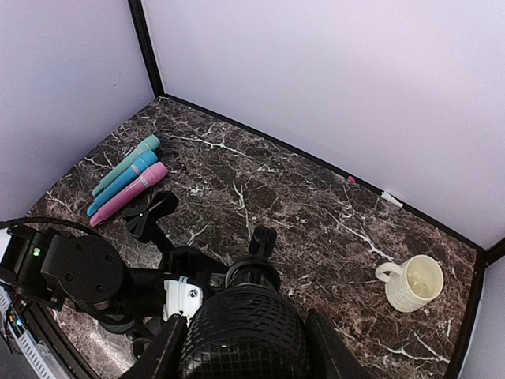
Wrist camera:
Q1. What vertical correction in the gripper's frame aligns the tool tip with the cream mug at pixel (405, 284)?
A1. It's 0.241 metres down in the gripper's frame.

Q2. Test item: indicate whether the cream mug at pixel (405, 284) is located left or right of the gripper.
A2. Confirmed: right.

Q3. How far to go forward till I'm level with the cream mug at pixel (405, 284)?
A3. Something like 0.233 metres.

